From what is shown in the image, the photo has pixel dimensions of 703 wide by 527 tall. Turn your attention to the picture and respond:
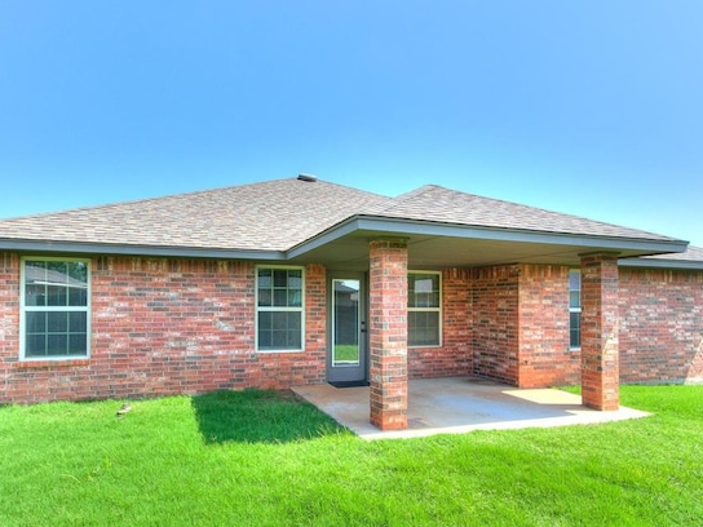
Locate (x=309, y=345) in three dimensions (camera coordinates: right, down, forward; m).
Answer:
(-0.86, 1.66, 8.11)

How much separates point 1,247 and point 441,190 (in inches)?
274

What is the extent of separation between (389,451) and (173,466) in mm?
2244

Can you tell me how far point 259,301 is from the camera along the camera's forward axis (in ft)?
25.7

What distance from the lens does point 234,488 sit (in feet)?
11.3

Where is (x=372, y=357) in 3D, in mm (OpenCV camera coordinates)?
(273, 1237, 5343)

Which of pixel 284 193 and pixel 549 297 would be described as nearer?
pixel 549 297

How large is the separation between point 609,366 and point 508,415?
6.11ft

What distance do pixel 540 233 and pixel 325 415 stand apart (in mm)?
3875

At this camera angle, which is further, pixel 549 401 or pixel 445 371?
pixel 445 371

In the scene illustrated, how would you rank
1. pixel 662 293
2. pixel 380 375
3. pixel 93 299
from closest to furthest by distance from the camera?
pixel 380 375 → pixel 93 299 → pixel 662 293

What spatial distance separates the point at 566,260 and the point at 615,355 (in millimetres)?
1994

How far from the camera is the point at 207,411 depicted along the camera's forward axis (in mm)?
5926

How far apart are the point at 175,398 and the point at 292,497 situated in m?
4.34

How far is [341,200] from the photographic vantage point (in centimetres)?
1099

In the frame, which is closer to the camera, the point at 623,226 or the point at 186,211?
the point at 623,226

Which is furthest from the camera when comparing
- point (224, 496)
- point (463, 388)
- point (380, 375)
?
point (463, 388)

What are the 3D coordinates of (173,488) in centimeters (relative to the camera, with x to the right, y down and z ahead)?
(-156, 198, 342)

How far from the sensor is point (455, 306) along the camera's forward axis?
9577 mm

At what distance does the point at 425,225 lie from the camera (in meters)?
4.91

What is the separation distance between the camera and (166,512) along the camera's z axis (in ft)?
9.98

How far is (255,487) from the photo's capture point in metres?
3.47

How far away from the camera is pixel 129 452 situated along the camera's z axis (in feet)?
13.9
